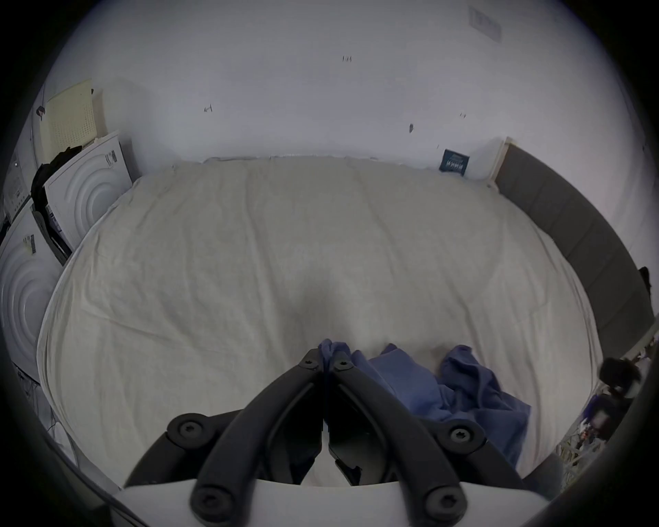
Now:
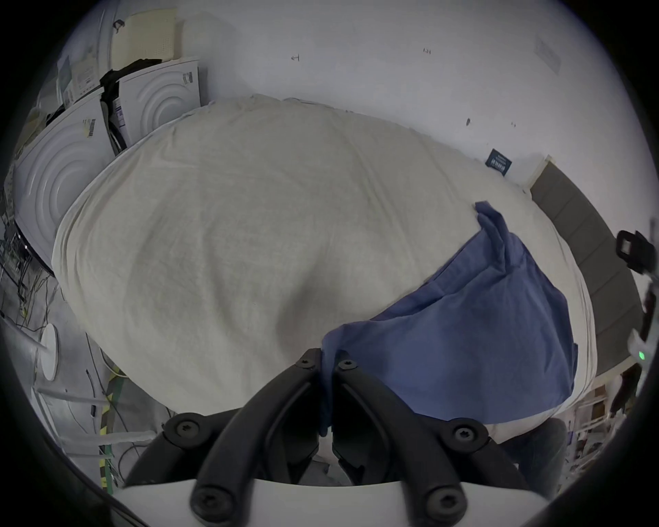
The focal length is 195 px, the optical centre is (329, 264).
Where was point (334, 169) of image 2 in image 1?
[229, 301]
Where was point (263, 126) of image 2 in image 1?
[167, 227]
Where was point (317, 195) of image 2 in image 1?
[210, 359]
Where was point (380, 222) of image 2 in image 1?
hidden
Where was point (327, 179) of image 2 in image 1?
[219, 325]
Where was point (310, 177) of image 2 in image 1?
[202, 327]
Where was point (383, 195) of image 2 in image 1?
[290, 329]
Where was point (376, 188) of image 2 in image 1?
[280, 321]
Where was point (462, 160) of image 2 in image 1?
[411, 181]
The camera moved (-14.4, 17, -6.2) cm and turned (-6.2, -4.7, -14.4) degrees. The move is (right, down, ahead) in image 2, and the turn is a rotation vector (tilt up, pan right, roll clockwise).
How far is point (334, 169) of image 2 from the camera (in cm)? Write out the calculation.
In image 1: (229, 301)
Lens distortion: too large to triangulate
Depth by eye ~ 34.4 cm
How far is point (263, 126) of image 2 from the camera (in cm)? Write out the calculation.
In image 1: (167, 227)
Lens distortion: too large to triangulate
Depth by eye ~ 45.0 cm
